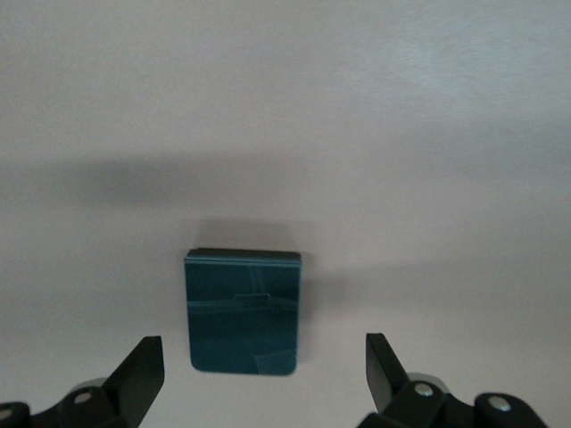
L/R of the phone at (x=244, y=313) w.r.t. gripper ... left
